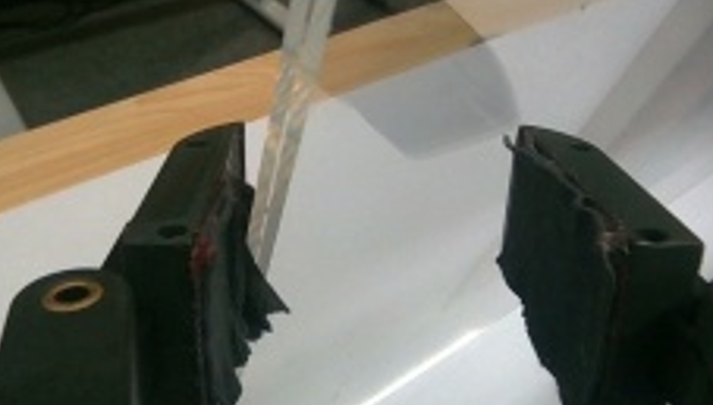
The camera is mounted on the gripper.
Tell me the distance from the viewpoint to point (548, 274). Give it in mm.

94 mm

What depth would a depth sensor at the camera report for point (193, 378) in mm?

77 mm

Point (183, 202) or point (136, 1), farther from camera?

point (136, 1)

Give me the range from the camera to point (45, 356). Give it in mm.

61 mm

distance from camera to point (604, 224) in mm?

81 mm

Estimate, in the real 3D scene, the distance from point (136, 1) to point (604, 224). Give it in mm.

2082 mm

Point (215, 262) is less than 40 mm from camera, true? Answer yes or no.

no

